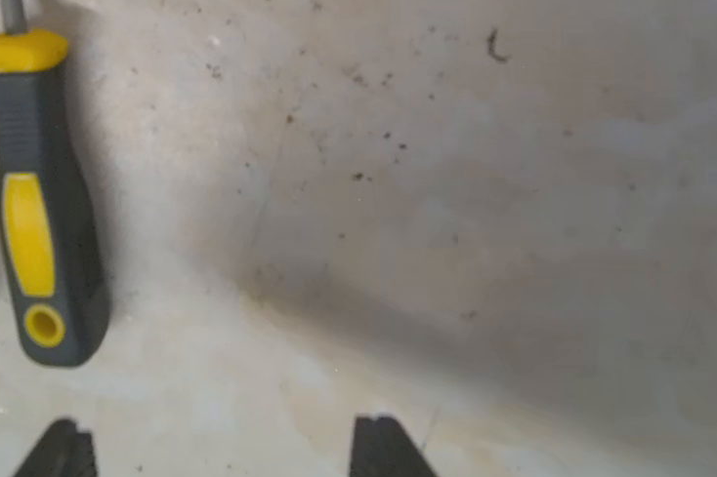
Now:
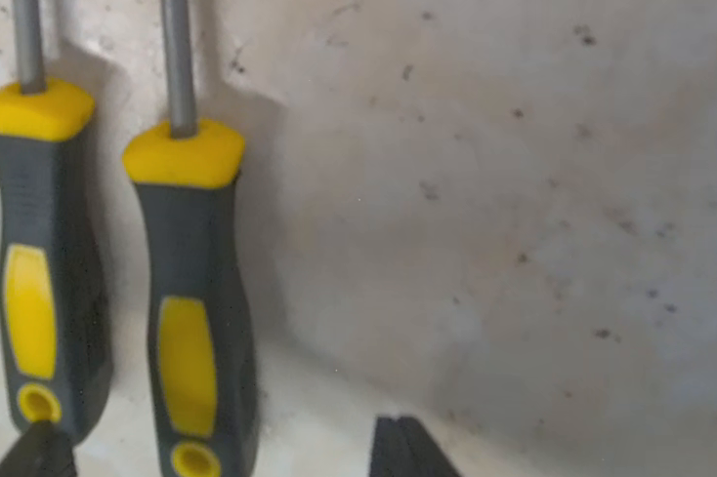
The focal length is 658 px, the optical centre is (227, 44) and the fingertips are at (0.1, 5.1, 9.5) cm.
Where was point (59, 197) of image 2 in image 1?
out of view
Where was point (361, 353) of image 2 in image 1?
[181, 223]
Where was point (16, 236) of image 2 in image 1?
out of view
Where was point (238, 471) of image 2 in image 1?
[83, 332]
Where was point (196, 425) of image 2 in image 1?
[41, 287]
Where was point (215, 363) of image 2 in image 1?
[50, 227]
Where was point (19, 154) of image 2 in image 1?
out of view
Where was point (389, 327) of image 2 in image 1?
[200, 196]
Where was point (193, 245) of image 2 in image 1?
[28, 127]
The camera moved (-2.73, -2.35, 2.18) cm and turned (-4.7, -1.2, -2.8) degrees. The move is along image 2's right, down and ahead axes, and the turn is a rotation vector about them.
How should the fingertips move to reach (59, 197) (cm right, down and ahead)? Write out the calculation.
Match in image 1: out of view, so can't triangulate
Depth ≈ 9.7 cm
Right of the camera ≈ -2.5 cm
Down from the camera ≈ 2.1 cm
Offset = (right, down, depth) - fingertips = (-2.5, 2.1, 9.7) - (0.1, 5.1, 9.5) = (-2.6, -3.0, 0.2) cm
Would closing now pinch that exact spot? no
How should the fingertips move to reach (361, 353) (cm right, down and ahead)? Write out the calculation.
Match in image 1: (181, 223)
Lens distortion: small
Corrected for the turn = (181, 223) rotated by (4.7, 1.2, 2.8) degrees = (188, 164)
Parallax in y = 164 - 353 = -189 px
Pixels from centre = 164 - 44 = 120 px
Depth = (focal length · move down - pixels from centre · move ahead) / parallax = (658 · (-2.35) - 120 · 2.18) / (-189) = (-1546.3 - 261.6) / (-189) = -1807.9 / (-189) = 9.6 cm
Right of the camera ≈ 2.0 cm
Down from the camera ≈ 4.2 cm
Offset = (right, down, depth) - fingertips = (2.0, 4.2, 9.6) - (0.1, 5.1, 9.5) = (1.9, -0.9, 0.1) cm
Would closing now pinch that exact spot? yes
